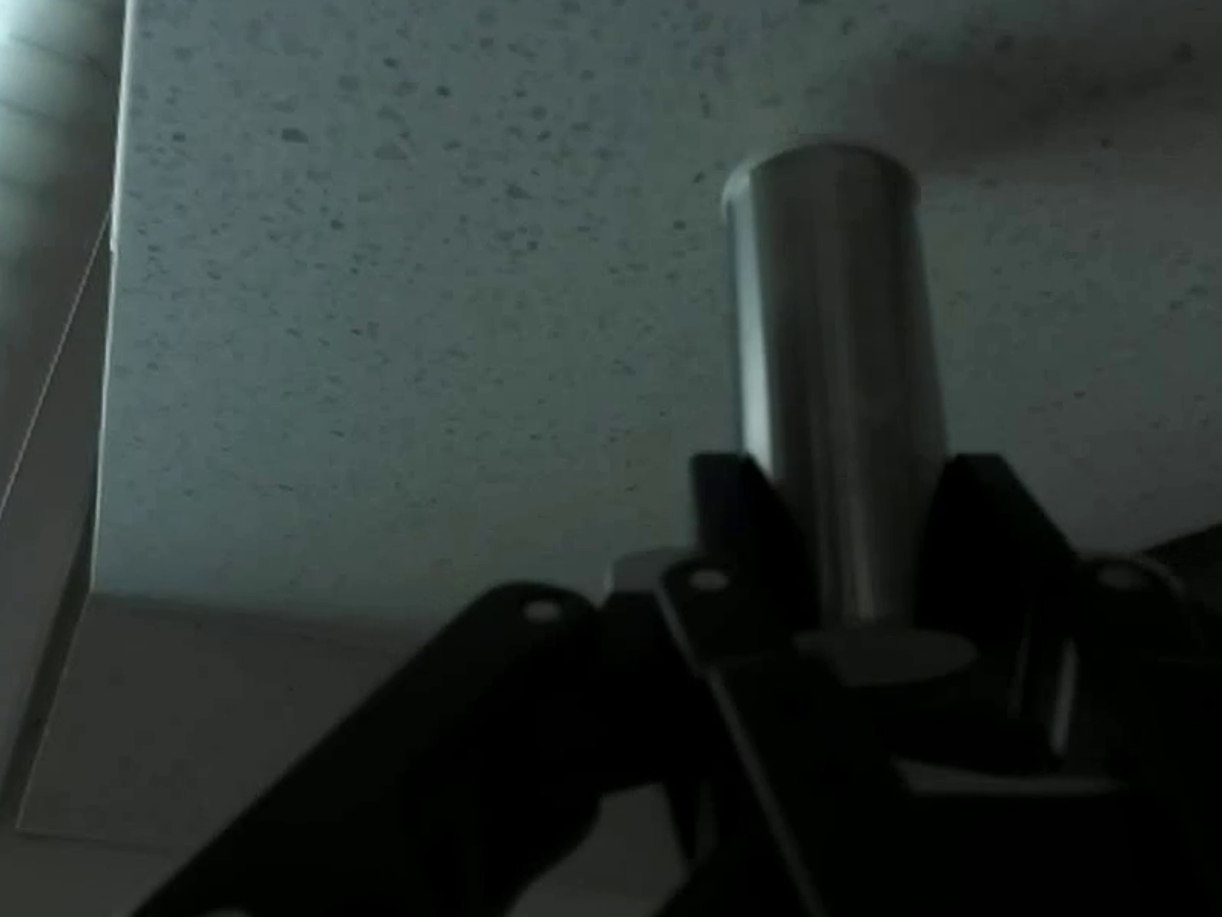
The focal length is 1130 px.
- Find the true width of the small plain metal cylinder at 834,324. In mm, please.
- 29 mm
